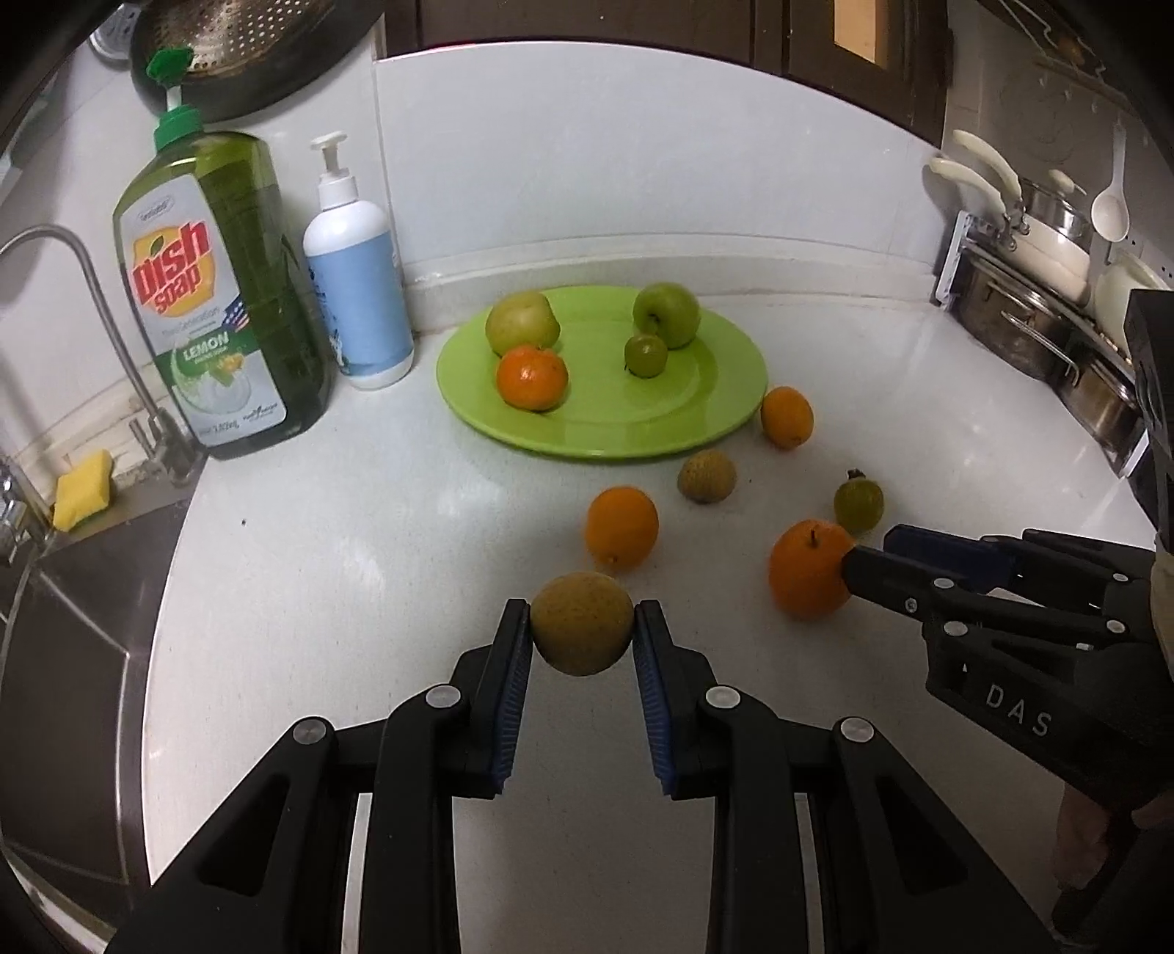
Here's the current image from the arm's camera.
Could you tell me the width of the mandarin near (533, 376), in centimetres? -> 4.1
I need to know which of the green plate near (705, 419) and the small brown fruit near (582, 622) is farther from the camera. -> green plate
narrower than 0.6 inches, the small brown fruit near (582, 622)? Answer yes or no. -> No.
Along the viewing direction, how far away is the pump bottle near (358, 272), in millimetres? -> 231
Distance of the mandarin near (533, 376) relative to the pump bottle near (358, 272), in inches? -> 5.3
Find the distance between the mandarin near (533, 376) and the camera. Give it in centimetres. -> 24.0
